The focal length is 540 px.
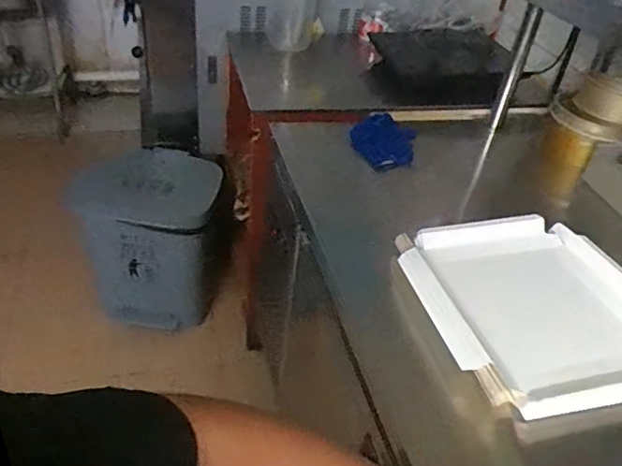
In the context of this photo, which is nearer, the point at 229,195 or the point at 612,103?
the point at 612,103

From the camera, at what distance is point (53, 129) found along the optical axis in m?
2.551

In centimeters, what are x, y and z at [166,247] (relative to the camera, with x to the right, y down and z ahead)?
(-39.2, 3.9, 147.1)

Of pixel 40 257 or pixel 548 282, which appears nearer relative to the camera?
pixel 548 282

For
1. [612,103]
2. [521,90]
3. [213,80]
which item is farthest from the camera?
[213,80]

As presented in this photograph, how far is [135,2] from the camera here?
2.010 meters

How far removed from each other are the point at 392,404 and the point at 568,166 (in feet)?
2.044

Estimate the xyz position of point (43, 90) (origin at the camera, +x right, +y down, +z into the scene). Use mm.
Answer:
(-1185, -633, 2407)

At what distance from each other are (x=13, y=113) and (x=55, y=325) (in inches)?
54.41

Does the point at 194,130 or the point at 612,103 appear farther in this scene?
the point at 194,130

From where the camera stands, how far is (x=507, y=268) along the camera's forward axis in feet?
2.699

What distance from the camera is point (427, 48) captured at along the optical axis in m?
1.506

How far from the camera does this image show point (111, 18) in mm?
2219

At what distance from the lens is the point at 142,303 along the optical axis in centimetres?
159.0

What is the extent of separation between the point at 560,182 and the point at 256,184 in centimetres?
70.4

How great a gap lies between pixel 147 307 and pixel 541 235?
114.5 centimetres

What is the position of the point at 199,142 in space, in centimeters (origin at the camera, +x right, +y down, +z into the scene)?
(-34.1, -27.8, 167.0)

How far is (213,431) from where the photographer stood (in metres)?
0.461

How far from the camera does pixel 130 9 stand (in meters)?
2.077

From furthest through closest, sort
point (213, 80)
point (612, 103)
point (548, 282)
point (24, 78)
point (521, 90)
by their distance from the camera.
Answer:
point (24, 78), point (213, 80), point (521, 90), point (612, 103), point (548, 282)

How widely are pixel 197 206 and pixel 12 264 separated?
1.736 feet

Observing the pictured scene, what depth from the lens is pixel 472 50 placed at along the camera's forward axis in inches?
59.78

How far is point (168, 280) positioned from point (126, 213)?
245 millimetres
